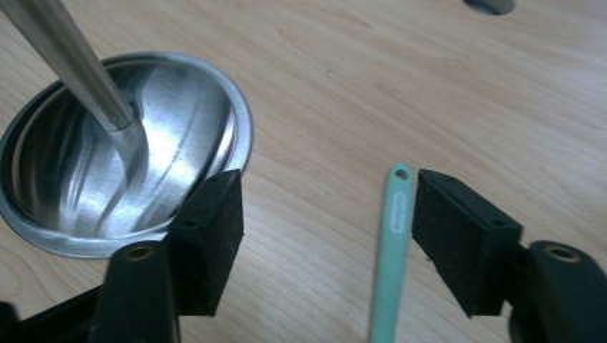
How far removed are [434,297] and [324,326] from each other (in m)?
0.06

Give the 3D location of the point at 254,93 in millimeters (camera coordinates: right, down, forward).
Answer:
(-33, -53, 212)

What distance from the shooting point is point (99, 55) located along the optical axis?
0.23 meters

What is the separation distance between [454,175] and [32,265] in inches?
9.13

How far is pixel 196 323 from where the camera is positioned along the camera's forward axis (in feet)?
0.47

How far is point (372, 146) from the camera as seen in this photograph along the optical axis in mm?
195

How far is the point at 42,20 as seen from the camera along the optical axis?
0.11 meters

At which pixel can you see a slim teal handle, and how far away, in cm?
(397, 236), 16.3 cm

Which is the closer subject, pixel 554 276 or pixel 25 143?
pixel 554 276

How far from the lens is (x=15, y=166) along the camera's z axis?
17.4 cm

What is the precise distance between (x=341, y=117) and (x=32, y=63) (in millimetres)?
221

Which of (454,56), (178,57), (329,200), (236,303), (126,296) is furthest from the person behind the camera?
(454,56)

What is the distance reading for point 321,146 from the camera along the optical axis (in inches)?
7.61

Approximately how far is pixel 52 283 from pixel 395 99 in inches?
8.76

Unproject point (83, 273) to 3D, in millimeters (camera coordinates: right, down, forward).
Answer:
(-108, 50, 152)

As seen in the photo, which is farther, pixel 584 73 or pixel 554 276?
pixel 584 73

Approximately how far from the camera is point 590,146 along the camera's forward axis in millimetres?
202

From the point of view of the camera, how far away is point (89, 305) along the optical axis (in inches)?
2.53
